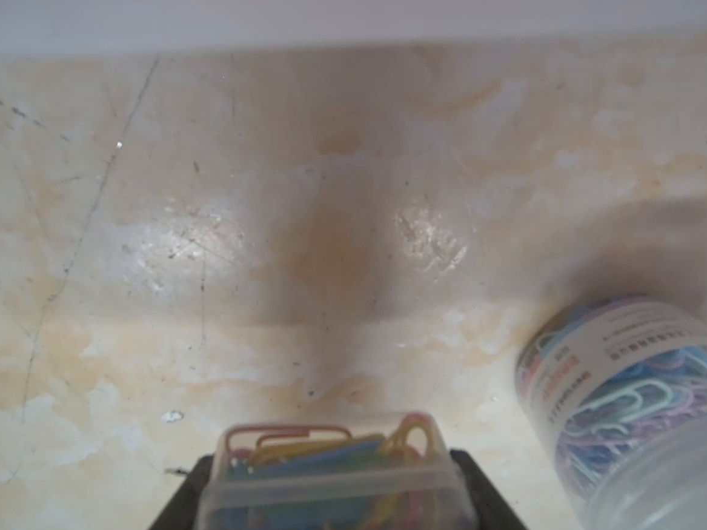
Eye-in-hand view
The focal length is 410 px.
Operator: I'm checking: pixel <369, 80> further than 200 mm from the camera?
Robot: Nope.
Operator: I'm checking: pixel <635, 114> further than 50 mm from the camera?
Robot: Yep.
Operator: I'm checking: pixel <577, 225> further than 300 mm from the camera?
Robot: Nope.
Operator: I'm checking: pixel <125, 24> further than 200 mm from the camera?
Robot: Nope.
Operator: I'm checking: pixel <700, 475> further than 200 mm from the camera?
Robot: Nope.
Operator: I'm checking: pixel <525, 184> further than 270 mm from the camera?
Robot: Nope.
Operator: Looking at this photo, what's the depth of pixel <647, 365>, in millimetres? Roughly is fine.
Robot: I'd estimate 107 mm.
